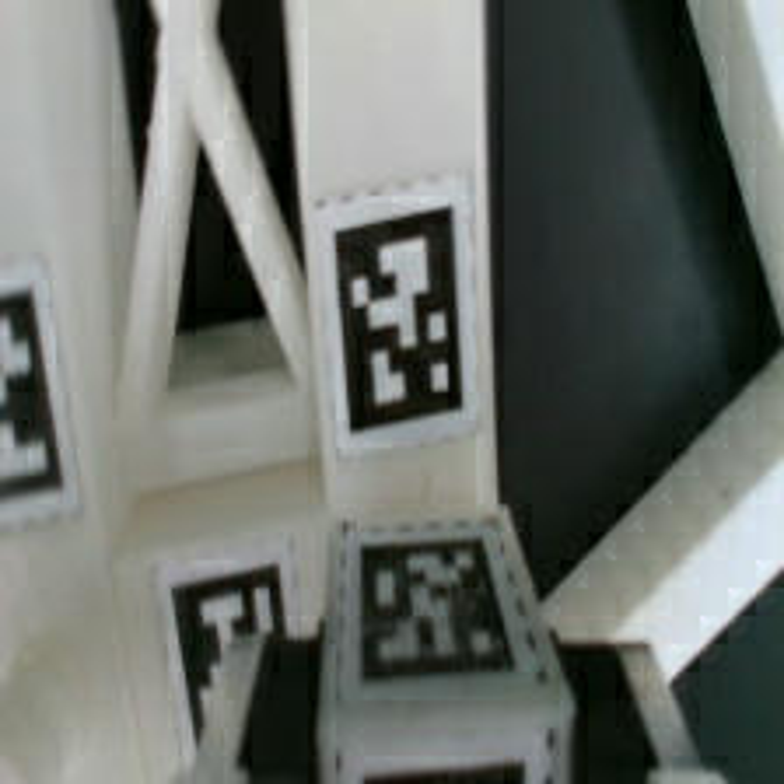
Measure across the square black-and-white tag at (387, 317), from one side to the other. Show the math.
True size ≈ 2.4 cm
Opposite edges: (326, 321), (472, 312)
Size in the image = √((472 - 326)² + (321 - 312)²) = 146 px
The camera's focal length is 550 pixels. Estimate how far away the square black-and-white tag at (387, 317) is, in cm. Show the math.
Distance from the camera = focal length · true size / size in the image = 550 · 2.4 / 146 = 9.0 cm
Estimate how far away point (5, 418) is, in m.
0.094
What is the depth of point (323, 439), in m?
0.095
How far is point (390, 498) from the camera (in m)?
0.097
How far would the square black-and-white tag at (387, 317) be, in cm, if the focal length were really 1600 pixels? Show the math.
Distance from the camera = focal length · true size / size in the image = 1600 · 2.4 / 146 = 26.3 cm
